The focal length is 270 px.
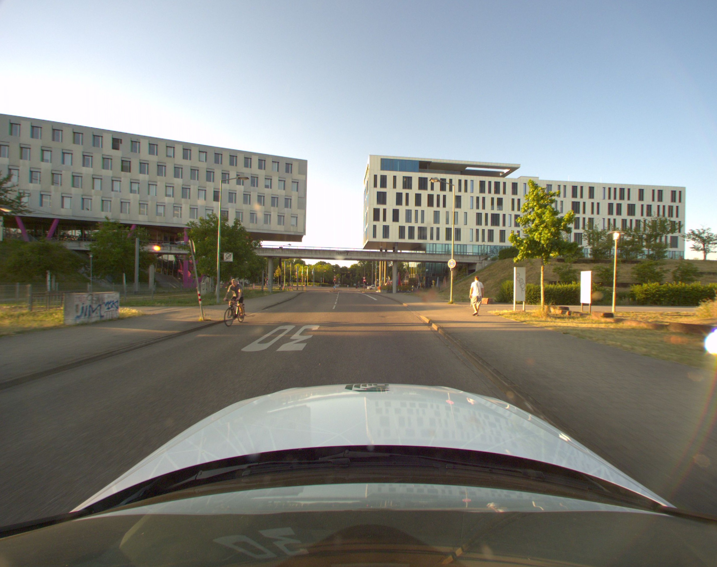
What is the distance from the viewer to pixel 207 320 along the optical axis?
1089 centimetres

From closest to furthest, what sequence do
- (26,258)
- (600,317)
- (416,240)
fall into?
(600,317)
(26,258)
(416,240)

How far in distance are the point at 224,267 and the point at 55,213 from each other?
155 feet

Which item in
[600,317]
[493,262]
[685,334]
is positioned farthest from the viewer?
[493,262]

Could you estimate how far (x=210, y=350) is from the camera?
6.25 metres

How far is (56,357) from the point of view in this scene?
538 cm

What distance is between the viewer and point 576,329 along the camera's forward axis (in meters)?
7.73

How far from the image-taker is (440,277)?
186 feet

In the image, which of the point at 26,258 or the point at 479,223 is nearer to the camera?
the point at 26,258

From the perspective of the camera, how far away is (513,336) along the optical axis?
697cm

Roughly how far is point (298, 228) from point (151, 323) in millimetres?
49837

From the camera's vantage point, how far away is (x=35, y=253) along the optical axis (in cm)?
2331

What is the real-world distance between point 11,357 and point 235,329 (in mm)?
4579

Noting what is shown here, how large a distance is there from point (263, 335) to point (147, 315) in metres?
7.24

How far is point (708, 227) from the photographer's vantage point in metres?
44.0

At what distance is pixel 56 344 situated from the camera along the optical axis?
624 centimetres

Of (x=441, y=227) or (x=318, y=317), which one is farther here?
(x=441, y=227)

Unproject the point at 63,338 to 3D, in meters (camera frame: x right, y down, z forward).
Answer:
(-7.75, 1.44, 6.92)

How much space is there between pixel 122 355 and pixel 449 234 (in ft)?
189

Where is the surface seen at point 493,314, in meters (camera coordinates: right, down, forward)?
(5.84, 1.44, 12.01)

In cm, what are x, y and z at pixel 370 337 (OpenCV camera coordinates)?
(20, 154, 763)

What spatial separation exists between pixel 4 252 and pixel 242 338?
45014mm

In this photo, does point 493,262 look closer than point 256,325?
No
